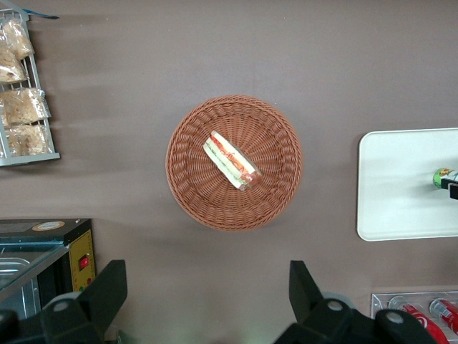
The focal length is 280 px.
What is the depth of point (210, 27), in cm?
57.8
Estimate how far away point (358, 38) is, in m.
0.585
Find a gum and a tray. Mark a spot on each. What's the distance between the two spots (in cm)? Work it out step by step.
Gum: at (444, 175), depth ≈ 63.9 cm
Tray: at (401, 186), depth ≈ 63.6 cm
Offset in the image plane ≈ 10.4 cm
Depth offset = 63.9 − 63.6 = 0.3 cm
Distance = √(offset in the image plane² + depth offset²) = √(10.4² + 0.3²) = 10.4 cm
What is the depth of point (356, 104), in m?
0.607
